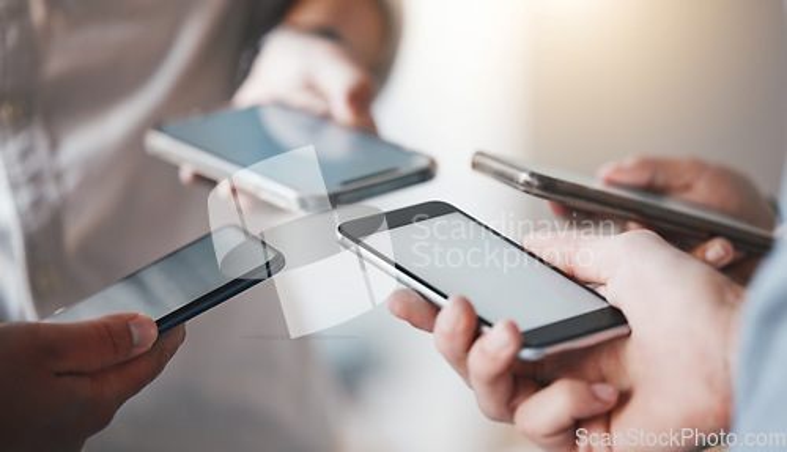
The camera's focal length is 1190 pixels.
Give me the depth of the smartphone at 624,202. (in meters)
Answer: 0.53 meters.
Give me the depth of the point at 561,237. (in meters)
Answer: 0.48 meters.
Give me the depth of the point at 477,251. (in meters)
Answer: 0.47 meters.
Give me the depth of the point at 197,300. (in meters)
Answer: 0.47 meters.
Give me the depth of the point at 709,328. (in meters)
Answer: 0.43 meters.
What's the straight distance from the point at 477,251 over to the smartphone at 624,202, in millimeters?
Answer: 94 millimeters.
